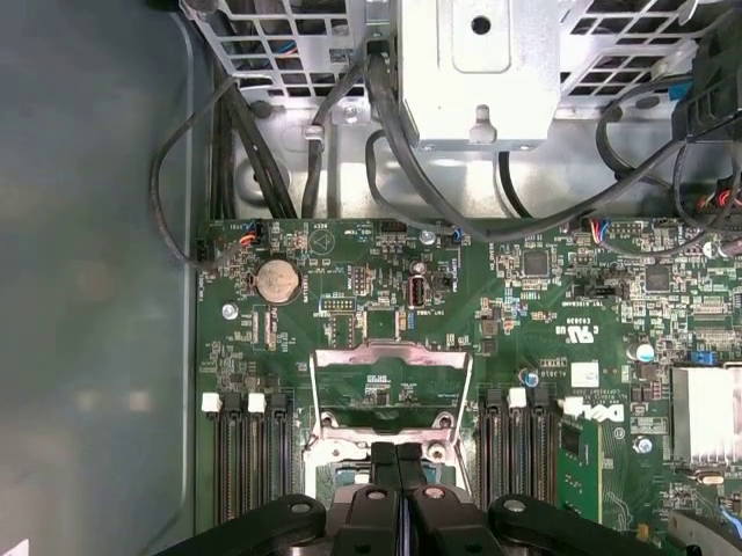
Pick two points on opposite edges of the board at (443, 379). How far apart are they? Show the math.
Physical size ≈ 22.5 cm
Edge pixels: (196, 373), (670, 385)
Size in the image = √((670 − 196)² + (385 − 373)²) = 474 px
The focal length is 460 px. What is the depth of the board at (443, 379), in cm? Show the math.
Depth = focal length × physical size / size in the image = 460 × 22.5 / 474 = 21.8 cm
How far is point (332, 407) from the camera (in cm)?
21.7
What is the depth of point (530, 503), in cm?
10.8
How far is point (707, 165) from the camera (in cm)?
22.9
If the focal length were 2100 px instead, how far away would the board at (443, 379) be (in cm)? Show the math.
Depth = focal length × physical size / size in the image = 2100 × 22.5 / 474 = 99.7 cm
